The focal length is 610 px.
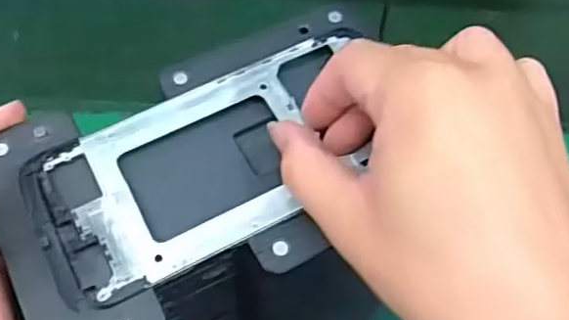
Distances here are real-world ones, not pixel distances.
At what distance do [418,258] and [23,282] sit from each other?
145 millimetres

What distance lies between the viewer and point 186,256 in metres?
0.236

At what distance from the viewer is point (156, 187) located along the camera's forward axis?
0.253 metres

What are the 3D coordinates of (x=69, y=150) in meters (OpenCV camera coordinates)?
(-0.091, -0.004, 0.259)

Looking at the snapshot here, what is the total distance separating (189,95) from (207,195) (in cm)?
5.0

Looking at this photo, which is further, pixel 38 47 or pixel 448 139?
pixel 38 47

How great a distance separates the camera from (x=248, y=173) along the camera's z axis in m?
0.260

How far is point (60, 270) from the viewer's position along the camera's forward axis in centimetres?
23.2

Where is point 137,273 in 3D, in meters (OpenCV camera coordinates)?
(-0.056, 0.043, 0.231)

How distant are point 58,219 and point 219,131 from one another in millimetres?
77

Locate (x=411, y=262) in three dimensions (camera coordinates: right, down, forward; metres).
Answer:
(0.038, 0.031, 0.185)

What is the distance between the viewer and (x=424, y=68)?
195mm

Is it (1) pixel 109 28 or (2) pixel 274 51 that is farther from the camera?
(1) pixel 109 28

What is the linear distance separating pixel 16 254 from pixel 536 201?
187mm

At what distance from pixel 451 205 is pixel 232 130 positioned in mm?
120

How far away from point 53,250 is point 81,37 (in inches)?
15.64

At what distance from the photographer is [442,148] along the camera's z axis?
0.183 m

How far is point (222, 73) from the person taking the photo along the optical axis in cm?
28.0

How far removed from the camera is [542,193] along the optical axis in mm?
190

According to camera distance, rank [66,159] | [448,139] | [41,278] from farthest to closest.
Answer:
[66,159] > [41,278] > [448,139]

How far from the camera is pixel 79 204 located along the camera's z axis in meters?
0.246

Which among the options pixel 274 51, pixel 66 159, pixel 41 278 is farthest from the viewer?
pixel 274 51

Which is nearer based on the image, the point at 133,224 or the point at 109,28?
the point at 133,224
